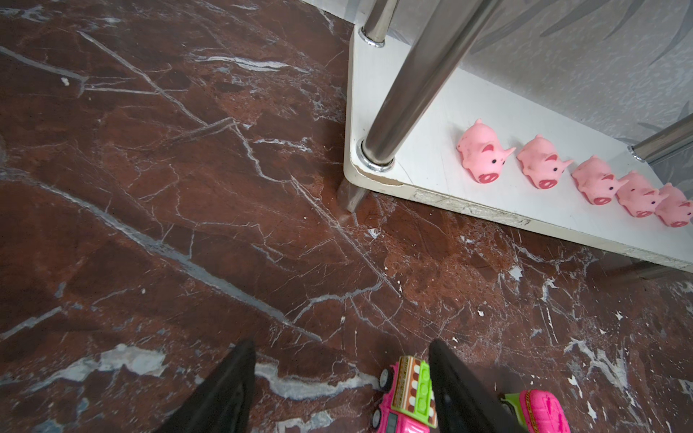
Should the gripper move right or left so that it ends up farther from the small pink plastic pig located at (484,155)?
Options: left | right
left
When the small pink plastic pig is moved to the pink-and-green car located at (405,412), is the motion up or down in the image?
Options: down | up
down
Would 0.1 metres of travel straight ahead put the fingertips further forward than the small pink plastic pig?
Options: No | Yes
No
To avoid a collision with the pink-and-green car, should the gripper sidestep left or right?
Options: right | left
left
